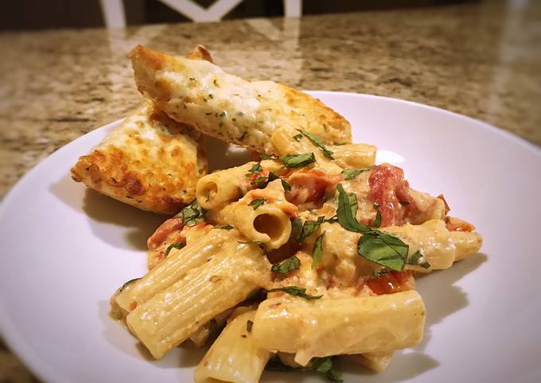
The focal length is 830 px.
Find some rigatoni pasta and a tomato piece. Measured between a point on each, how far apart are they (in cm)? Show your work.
Rigatoni pasta: pixel (340, 324), depth ≈ 24.0 cm
Tomato piece: pixel (391, 194), depth ≈ 28.5 cm
Gap in the image plane ≈ 4.3 cm
Depth gap = 28.5 - 24.0 = 4.5 cm
Distance = √(gap in the image plane² + depth gap²) = √(4.3² + 4.5²) = 6.2 cm
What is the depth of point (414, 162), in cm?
34.7
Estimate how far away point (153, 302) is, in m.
0.253
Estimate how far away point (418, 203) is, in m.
0.291
